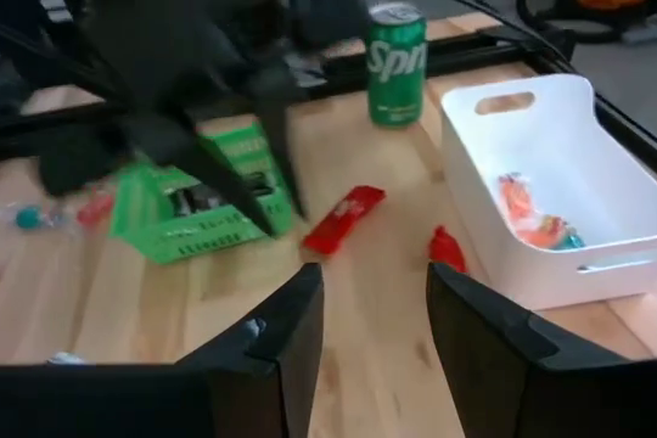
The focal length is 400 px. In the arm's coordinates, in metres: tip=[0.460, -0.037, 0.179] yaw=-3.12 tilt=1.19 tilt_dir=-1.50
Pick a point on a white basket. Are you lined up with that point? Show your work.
White basket: pixel (574, 195)
Where the gripper would land if it went straight down: below the picture
Gap right in the picture ~ 0.182 m
Gap up in the picture ~ 0.212 m
Picture right, in the arm's axes = (cos(yaw), sin(yaw)) = (cos(-3.12), sin(-3.12)) = (-1.000, -0.022)
Picture up, in the arm's axes = (-sin(yaw), cos(yaw)) = (0.022, -1.000)
Move = gap right * picture right + gap up * picture up = 0.182 * (-1.000, -0.022) + 0.212 * (0.022, -1.000) = (-0.177, -0.216) m
Target = tip + move = (0.460, -0.037) + (-0.177, -0.216) = (0.283, -0.253) m
Length of the move = sqrt((-0.177)**2 + (-0.216)**2) = 0.279 m
Lined up (within 0.02 m)? 0.279 >= 0.02, so no
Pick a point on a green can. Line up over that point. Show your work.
Green can: pixel (394, 63)
Where the gripper would land if it went straight down: below the picture
Gap right in the picture ~ 0.029 m
Gap up in the picture ~ 0.329 m
Picture right, in the arm's axes = (cos(yaw), sin(yaw)) = (cos(-3.12), sin(-3.12)) = (-1.000, -0.022)
Picture up, in the arm's axes = (-sin(yaw), cos(yaw)) = (0.022, -1.000)
Move = gap right * picture right + gap up * picture up = 0.029 * (-1.000, -0.022) + 0.329 * (0.022, -1.000) = (-0.022, -0.330) m
Target = tip + move = (0.460, -0.037) + (-0.022, -0.330) = (0.438, -0.367) m
Length of the move = sqrt((-0.022)**2 + (-0.330)**2) = 0.331 m
Lined up to begin with (within 0.02 m)? 0.331 >= 0.02, so no
